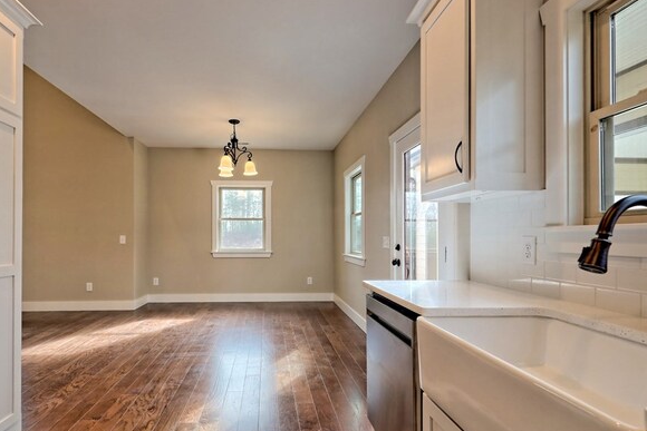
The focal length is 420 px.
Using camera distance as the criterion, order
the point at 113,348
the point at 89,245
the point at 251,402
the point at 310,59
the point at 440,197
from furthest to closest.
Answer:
the point at 89,245
the point at 113,348
the point at 310,59
the point at 251,402
the point at 440,197

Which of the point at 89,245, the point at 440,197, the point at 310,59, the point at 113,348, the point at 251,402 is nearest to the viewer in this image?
the point at 440,197

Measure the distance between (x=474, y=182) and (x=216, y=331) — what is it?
3.83 metres

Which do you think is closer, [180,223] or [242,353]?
[242,353]

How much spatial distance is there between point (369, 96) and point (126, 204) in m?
3.89

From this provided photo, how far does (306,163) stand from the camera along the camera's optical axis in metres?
6.92

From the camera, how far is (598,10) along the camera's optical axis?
4.84 ft

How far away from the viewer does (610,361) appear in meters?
1.07

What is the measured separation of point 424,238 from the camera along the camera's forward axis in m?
3.00

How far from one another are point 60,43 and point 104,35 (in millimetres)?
413

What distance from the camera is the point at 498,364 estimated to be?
831 millimetres

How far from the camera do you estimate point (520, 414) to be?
0.76 m

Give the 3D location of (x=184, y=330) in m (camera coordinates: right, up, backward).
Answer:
(-1.58, -1.30, -4.70)

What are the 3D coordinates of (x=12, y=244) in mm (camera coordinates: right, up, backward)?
(-1625, -151, -2148)

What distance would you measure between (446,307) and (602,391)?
0.46 meters

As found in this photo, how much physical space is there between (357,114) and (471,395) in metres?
4.21

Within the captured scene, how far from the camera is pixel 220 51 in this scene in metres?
3.14

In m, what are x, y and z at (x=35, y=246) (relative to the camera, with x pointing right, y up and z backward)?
(-4.14, -0.45, -5.90)

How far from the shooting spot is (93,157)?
5.90 meters

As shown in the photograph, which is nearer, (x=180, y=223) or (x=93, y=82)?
(x=93, y=82)

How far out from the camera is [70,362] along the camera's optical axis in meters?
3.53

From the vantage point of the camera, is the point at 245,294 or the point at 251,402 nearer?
the point at 251,402

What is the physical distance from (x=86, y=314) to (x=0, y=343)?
396 cm
